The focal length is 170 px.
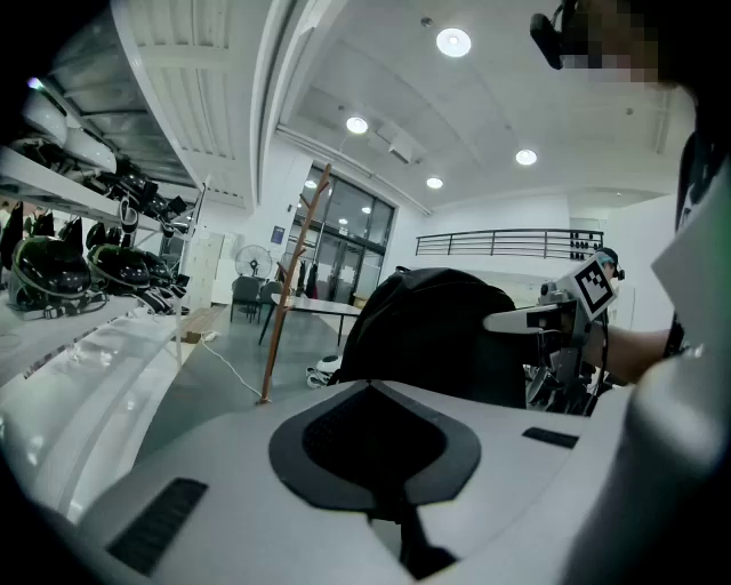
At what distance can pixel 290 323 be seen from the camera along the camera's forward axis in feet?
10.823

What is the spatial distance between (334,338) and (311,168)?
5012 mm

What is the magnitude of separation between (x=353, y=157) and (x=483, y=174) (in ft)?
13.213

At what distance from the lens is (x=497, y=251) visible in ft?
13.555

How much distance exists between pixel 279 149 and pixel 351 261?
4030 millimetres

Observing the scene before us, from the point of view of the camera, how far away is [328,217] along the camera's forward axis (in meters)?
5.036

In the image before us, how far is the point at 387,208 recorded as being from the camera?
6186 mm

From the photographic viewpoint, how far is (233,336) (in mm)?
2014

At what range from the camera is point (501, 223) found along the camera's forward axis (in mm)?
4071

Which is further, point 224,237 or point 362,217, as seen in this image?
point 362,217

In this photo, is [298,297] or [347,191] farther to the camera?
[347,191]

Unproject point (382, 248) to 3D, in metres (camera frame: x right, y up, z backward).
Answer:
(0.573, 1.762, -6.189)

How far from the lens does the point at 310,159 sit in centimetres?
412.1

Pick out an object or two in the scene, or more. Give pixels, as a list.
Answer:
- backpack (440, 333)

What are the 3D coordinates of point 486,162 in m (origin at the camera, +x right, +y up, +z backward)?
(3.354, 3.755, -3.517)

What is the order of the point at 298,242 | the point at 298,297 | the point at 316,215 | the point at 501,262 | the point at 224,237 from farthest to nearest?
the point at 316,215 > the point at 501,262 > the point at 224,237 > the point at 298,297 > the point at 298,242

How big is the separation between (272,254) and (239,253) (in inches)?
34.68

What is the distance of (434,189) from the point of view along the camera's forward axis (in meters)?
5.343
